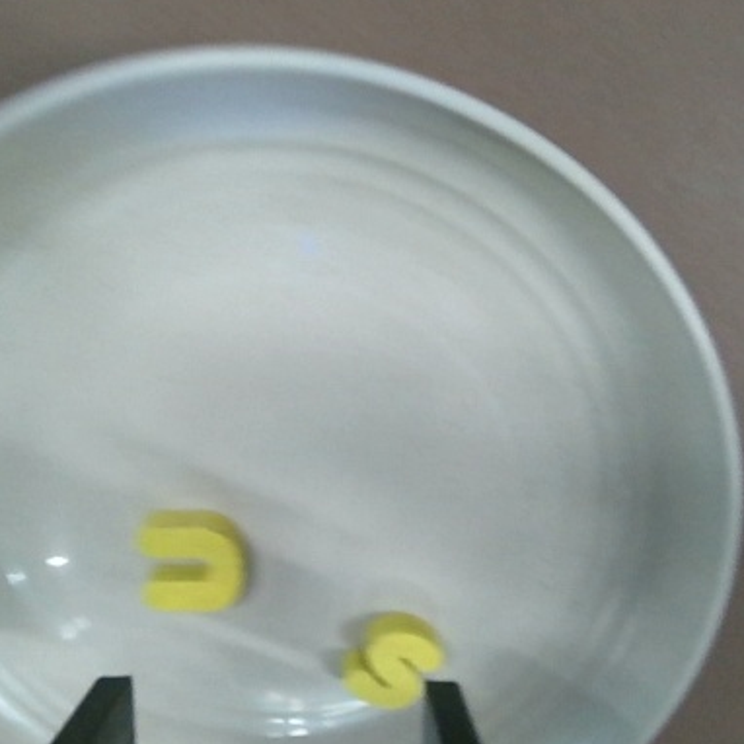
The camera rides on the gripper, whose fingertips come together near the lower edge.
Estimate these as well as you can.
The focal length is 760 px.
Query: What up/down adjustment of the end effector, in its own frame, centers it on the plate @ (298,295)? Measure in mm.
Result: 91 millimeters up
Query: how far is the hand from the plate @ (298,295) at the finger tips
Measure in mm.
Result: approximately 91 millimeters
